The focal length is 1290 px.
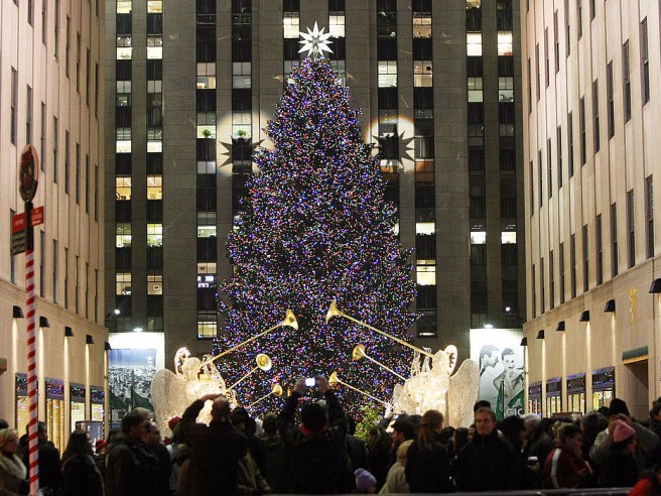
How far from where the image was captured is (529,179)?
5879 cm

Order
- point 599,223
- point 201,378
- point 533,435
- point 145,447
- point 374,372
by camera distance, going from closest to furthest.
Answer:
point 145,447 → point 533,435 → point 201,378 → point 599,223 → point 374,372

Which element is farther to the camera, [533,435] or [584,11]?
[584,11]

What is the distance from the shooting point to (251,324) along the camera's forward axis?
51.5 m

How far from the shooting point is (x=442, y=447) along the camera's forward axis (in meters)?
12.2

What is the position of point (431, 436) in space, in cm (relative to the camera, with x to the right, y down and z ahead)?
(96, 179, 1227)

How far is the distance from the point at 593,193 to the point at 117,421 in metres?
38.5

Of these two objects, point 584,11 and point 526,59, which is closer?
point 584,11

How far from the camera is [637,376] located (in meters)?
38.4

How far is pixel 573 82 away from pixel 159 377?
23.9 m

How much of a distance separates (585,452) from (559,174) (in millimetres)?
35984

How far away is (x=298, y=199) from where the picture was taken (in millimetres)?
53061

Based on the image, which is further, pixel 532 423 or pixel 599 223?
pixel 599 223

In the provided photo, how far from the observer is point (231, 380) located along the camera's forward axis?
5831 cm

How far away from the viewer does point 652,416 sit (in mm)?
16644

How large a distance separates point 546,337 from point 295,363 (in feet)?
36.2

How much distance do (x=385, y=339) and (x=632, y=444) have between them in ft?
129

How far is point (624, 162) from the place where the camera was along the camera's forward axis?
3829cm

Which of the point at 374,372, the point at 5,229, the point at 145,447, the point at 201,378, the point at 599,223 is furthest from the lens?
the point at 374,372

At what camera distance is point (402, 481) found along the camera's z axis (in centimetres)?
1288

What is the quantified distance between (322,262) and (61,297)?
439 inches

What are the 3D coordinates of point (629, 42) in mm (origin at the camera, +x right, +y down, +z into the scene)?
(8678, -5956, 37413)

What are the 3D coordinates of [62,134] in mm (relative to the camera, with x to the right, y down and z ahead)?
(-9731, -4123, 46836)
